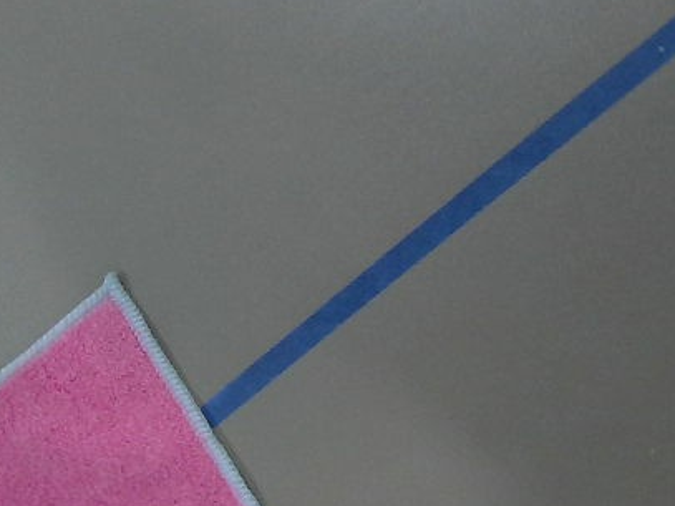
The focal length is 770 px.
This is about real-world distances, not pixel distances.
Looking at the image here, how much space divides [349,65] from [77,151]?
0.426ft

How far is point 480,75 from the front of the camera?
0.879 ft

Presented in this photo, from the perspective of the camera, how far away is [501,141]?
10.46 inches

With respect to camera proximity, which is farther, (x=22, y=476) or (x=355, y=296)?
(x=22, y=476)

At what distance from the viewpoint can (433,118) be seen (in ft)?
0.901

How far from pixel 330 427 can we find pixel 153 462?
80 mm

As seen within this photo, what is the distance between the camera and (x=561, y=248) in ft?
0.851

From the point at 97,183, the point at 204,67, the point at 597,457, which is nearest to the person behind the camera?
the point at 597,457

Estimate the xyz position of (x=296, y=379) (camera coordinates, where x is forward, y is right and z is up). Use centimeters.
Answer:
(29.8, -1.6, -4.9)

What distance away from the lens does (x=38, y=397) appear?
345 mm

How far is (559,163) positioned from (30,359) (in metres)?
0.243

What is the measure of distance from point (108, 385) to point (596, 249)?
0.680 feet

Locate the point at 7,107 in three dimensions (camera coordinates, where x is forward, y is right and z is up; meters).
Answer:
(0.349, -0.149, 0.066)

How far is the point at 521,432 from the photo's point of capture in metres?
0.266

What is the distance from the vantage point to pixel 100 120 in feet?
1.082

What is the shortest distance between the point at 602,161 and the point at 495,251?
4.7 cm

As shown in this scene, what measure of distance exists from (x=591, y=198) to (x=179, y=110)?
0.166m

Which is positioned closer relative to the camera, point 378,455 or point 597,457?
point 597,457

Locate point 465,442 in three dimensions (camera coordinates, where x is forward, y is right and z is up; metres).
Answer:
(0.274, 0.046, -0.067)

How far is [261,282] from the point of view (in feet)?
0.993

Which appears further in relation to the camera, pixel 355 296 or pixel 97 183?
pixel 97 183

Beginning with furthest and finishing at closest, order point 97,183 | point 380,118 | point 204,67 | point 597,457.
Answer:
point 97,183 > point 204,67 > point 380,118 > point 597,457

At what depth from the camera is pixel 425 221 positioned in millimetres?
277
